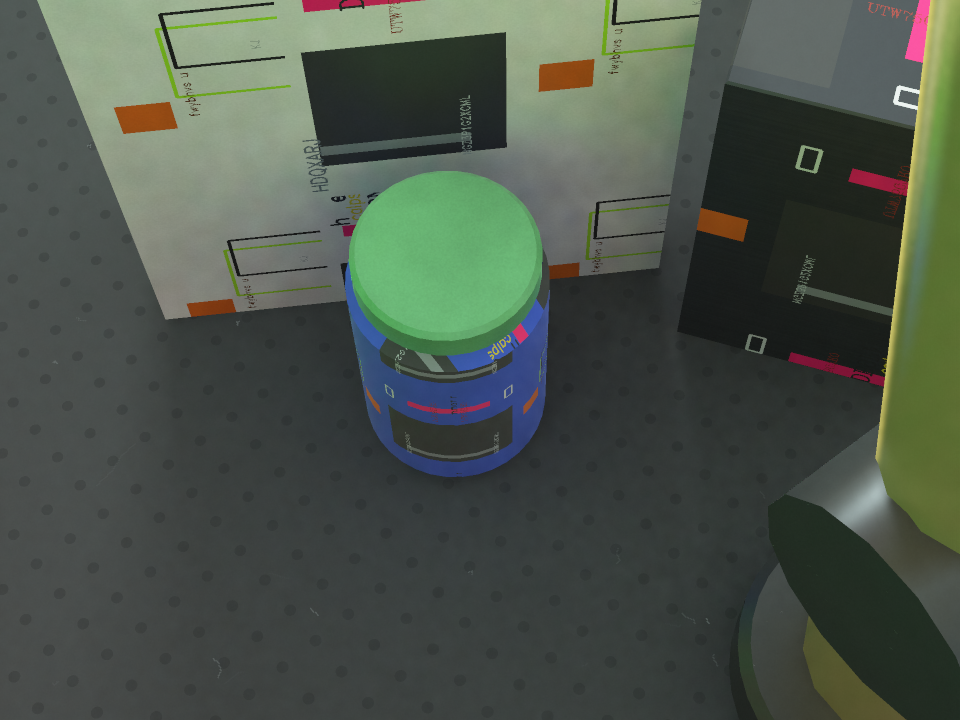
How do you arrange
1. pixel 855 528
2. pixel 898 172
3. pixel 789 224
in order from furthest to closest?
pixel 789 224 > pixel 898 172 > pixel 855 528

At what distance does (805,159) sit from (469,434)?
0.515 ft

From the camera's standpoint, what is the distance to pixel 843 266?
24.07 inches

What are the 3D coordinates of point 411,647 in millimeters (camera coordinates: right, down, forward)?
(-25, 106, 641)

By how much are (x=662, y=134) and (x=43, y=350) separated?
0.864 feet

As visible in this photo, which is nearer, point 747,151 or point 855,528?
point 855,528

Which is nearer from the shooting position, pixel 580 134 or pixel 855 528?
pixel 855 528

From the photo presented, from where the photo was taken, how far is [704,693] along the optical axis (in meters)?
0.632

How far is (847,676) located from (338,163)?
0.802 ft

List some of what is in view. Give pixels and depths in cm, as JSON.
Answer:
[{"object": "jar", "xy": [450, 321], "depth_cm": 56.3}]

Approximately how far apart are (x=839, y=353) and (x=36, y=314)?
320 mm

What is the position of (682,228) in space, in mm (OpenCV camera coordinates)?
(83, -54, 715)

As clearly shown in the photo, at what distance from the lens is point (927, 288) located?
37.4 centimetres

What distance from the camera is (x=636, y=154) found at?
2.051 ft

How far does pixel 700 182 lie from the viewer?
2.375ft

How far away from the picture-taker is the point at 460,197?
1.912ft

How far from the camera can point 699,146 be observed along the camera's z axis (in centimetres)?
73.1

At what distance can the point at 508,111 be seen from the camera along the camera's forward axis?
1.939 ft
